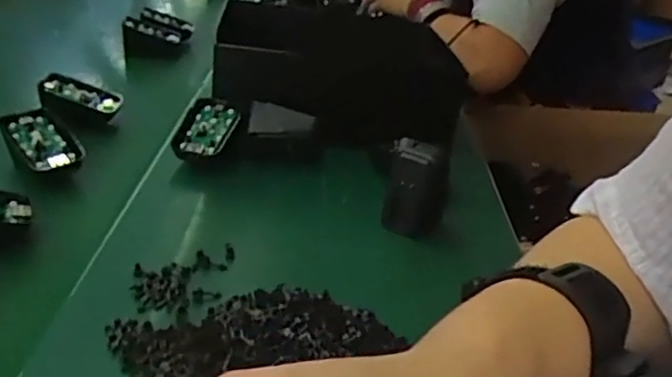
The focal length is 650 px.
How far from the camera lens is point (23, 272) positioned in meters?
0.425

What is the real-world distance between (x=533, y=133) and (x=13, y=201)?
766 mm

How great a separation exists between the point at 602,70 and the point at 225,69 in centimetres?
100.6

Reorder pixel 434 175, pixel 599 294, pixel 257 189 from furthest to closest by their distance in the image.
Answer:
pixel 257 189, pixel 434 175, pixel 599 294

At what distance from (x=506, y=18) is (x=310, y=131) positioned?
40.9cm

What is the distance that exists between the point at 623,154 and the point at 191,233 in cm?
80.6

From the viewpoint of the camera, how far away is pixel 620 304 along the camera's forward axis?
269mm

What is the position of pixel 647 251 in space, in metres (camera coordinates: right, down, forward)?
(0.139, 0.028, 0.289)

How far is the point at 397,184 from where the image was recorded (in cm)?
47.2

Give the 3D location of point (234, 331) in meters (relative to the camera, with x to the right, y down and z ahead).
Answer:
(-0.054, 0.077, 0.349)

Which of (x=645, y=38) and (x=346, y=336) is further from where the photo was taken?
(x=645, y=38)

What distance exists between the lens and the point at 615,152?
3.389 feet

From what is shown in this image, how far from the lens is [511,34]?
2.725 feet

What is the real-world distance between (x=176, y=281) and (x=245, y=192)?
137mm

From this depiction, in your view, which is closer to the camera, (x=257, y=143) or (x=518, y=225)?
(x=257, y=143)

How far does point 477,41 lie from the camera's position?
0.812m

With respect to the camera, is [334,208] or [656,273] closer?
[656,273]

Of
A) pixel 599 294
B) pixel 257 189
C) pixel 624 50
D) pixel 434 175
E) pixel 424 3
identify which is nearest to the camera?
pixel 599 294

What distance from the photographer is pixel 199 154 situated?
1.693 feet

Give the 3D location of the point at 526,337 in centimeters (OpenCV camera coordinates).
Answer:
(6.3, 5.0, 21.6)

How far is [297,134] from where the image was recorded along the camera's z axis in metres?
0.545

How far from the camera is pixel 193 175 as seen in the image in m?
0.514

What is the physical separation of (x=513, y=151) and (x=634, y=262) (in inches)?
28.01
